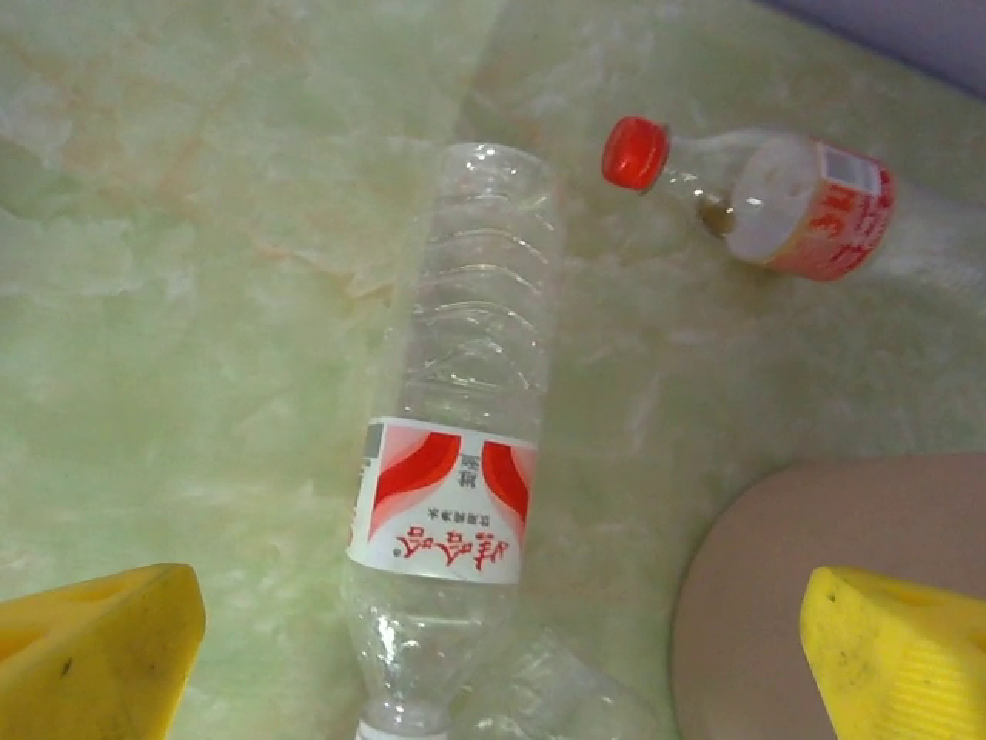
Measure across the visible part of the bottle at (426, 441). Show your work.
True size ≈ 6.0 cm
Endpoints: (366, 432), (535, 459)
Apparent size = √((535 - 366)² + (459 - 432)²) = 171 px
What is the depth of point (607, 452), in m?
0.284
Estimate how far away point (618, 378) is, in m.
0.291
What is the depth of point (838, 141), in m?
0.354
